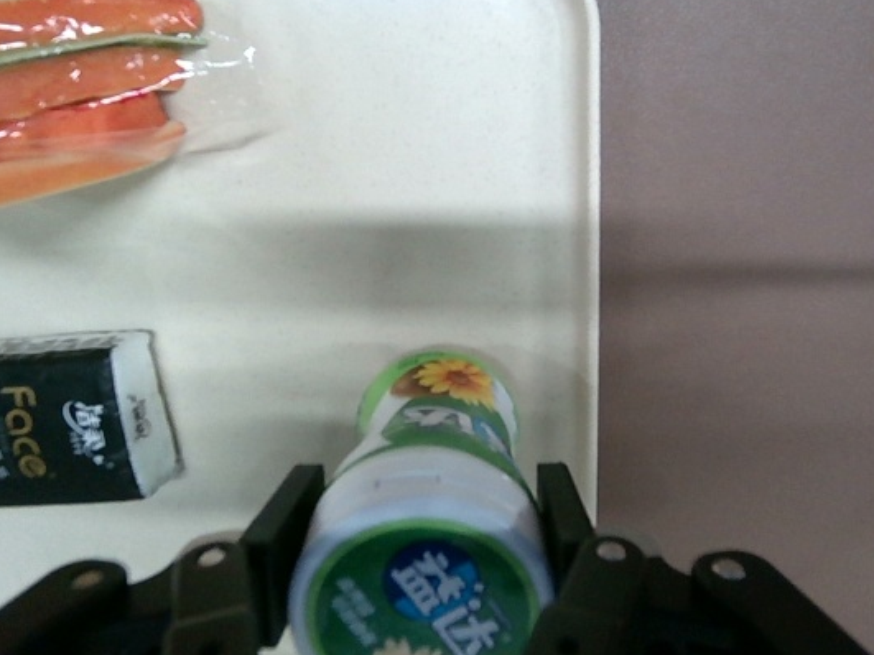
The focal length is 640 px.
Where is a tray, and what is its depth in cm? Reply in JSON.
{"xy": [435, 120], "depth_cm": 20.1}
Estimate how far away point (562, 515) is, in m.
0.119
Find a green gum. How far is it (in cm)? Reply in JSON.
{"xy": [433, 527], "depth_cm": 11.8}
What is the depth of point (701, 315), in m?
0.211
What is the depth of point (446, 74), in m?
0.197
